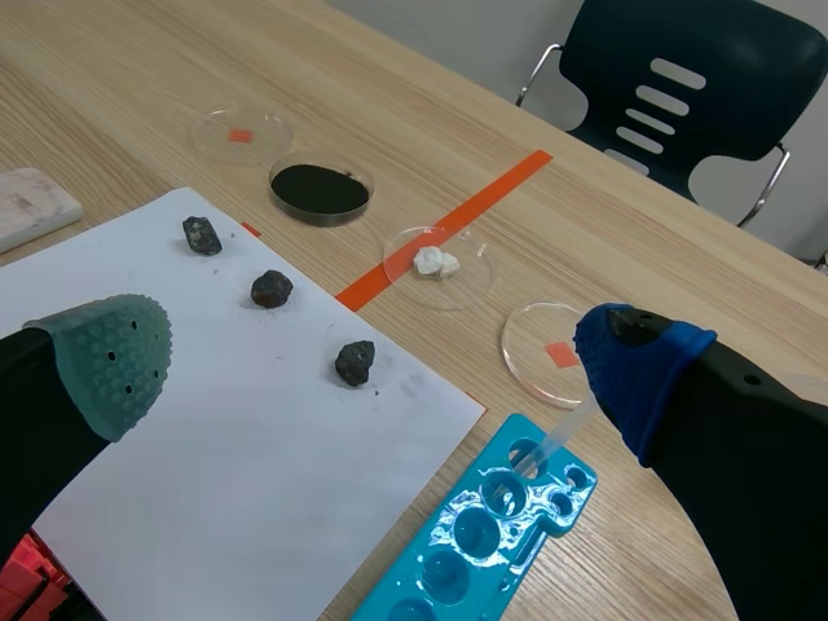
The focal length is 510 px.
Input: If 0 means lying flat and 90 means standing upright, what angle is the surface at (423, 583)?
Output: ~2°
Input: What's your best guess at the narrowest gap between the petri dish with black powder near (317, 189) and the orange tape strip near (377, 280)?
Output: ~4.7 cm
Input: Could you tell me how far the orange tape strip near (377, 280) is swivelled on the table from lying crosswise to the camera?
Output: ~51°
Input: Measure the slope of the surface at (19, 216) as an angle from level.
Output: ~4°
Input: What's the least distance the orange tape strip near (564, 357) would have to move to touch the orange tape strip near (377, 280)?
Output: ~12.2 cm
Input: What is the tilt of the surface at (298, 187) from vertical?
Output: ~86°
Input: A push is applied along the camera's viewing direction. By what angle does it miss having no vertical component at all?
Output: ~49°
